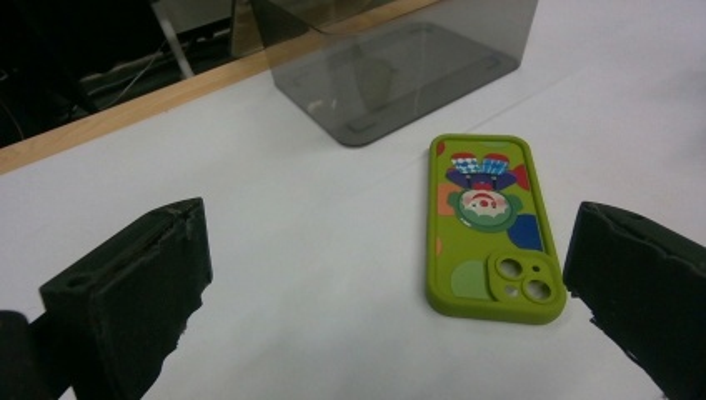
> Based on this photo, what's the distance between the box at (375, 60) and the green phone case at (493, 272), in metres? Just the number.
0.167
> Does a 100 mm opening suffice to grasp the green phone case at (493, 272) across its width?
Yes
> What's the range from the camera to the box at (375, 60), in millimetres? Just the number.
263
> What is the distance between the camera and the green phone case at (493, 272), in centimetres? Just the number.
20.7
